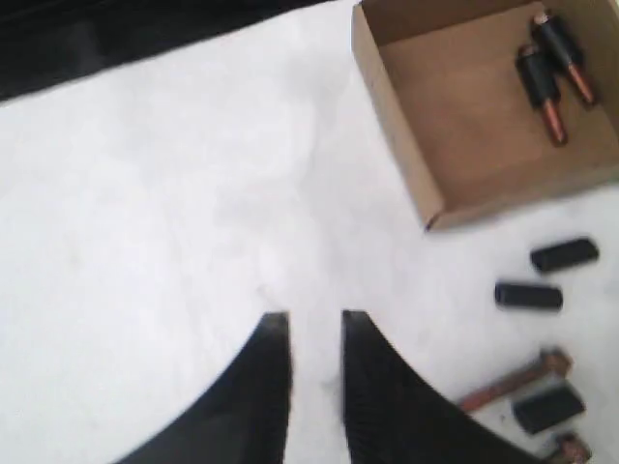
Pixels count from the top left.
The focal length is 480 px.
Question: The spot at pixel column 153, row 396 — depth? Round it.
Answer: 12 inches

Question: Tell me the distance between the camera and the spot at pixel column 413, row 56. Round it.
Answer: 14 inches

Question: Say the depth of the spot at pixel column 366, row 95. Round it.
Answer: 14 inches

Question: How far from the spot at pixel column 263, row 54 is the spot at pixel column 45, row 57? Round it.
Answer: 7 inches

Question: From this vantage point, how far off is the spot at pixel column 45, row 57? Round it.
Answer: 16 inches

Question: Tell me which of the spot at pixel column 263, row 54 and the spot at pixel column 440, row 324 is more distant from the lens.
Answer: the spot at pixel column 263, row 54

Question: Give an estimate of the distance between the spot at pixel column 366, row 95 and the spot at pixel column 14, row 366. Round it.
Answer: 12 inches

